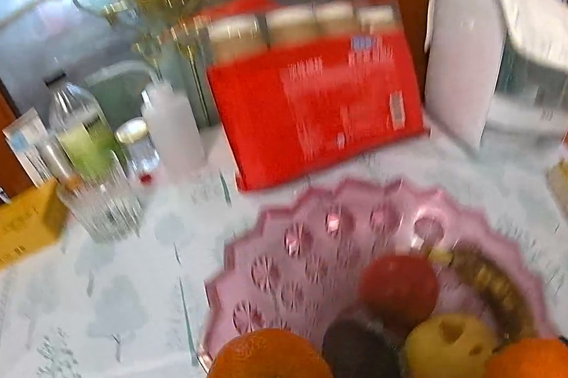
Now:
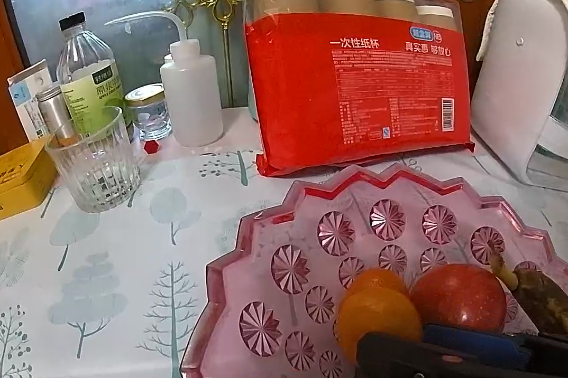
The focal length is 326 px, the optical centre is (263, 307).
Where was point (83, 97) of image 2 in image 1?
[79, 144]
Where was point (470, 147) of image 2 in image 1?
[426, 132]
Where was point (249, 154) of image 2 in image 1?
[229, 175]
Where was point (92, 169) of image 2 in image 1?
[99, 206]
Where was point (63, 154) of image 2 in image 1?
[71, 197]
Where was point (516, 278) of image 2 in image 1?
[450, 255]
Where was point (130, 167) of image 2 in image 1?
[131, 200]
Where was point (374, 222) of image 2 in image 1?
[329, 226]
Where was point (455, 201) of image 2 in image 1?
[398, 196]
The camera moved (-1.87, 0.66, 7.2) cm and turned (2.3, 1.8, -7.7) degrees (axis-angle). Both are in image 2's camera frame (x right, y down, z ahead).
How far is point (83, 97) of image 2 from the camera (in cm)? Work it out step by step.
In image 1: (79, 144)
Lens distortion: too large to triangulate
Estimated depth ≈ 27.3 cm
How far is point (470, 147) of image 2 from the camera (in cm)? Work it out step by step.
In image 1: (426, 132)
Lens distortion: too large to triangulate
Estimated depth ≈ 34.0 cm
